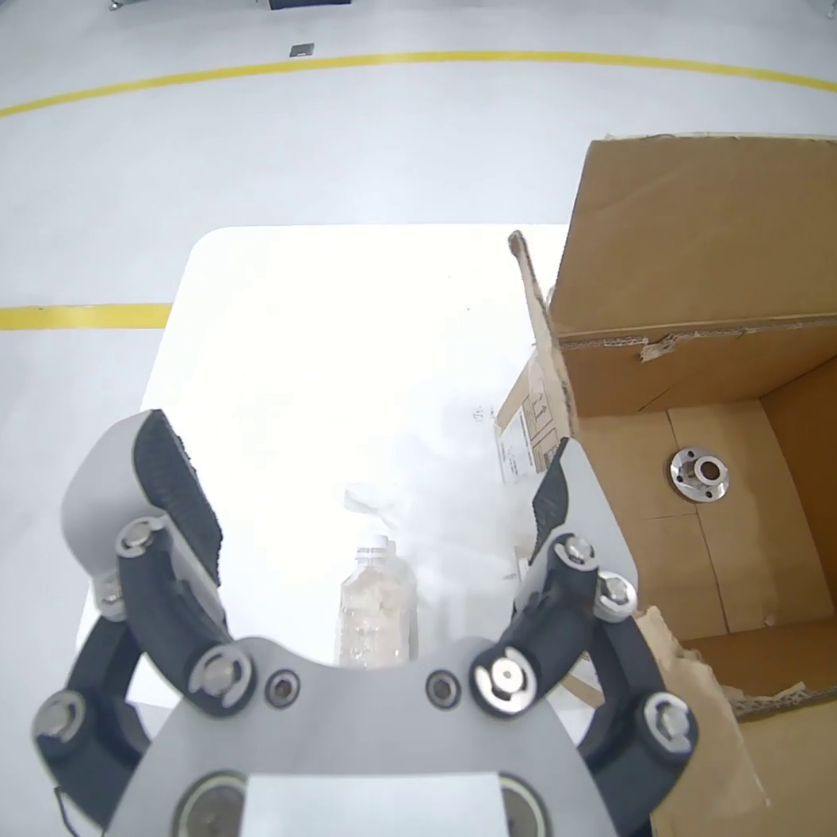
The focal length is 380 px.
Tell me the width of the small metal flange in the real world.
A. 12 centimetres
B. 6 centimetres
B

